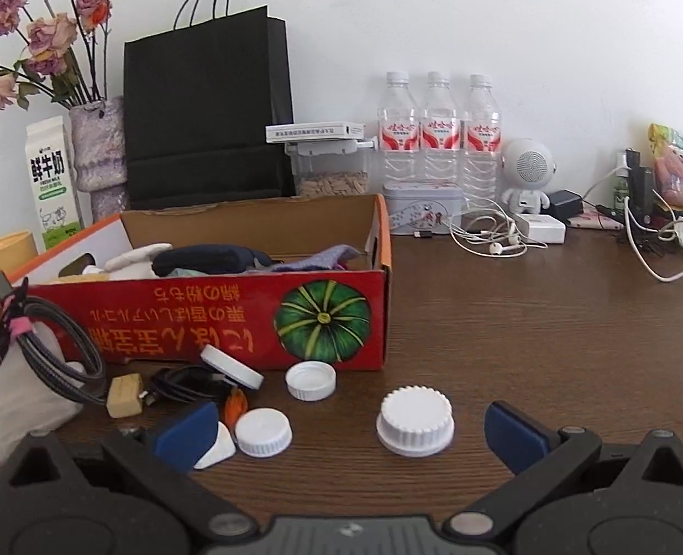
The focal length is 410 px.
<question>what depth is the point at [94, 264] at
[mm]</question>
<answer>Looks like 407 mm.</answer>
<question>I want to know how far the point at [235, 304] is from the camera. [mm]</question>
<answer>Looks like 247 mm.</answer>
<question>Does the point at [168, 325] fall at a range of less than 100 mm from the camera?</question>
<answer>No</answer>
<question>Depth-wise, the point at [608, 377] or the point at [418, 190]: which comes first?</question>
<answer>The point at [608, 377] is closer to the camera.</answer>
<question>Let me know the depth of the point at [547, 20]. [mm]</question>
<answer>It's about 516 mm away.</answer>
